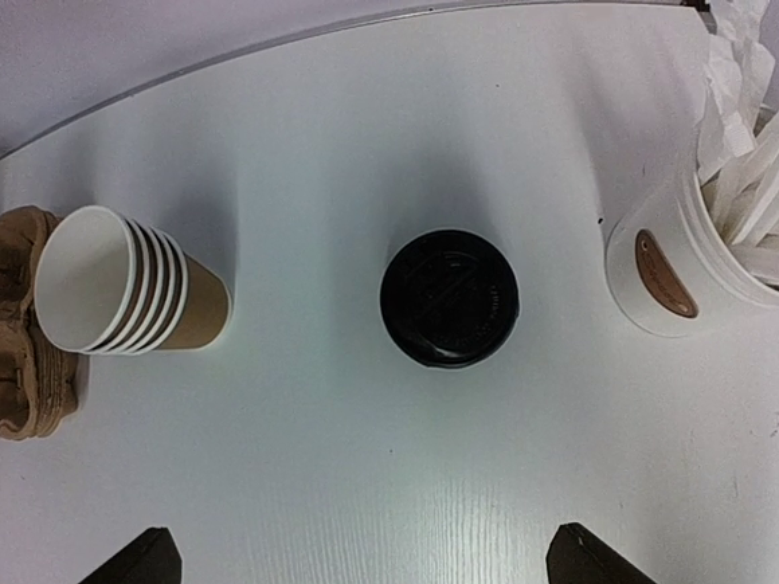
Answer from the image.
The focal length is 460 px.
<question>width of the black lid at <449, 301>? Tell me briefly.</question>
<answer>Around 8.6 cm across.</answer>
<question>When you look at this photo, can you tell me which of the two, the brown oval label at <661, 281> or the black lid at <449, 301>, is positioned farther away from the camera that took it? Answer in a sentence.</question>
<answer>The more distant is the black lid.</answer>
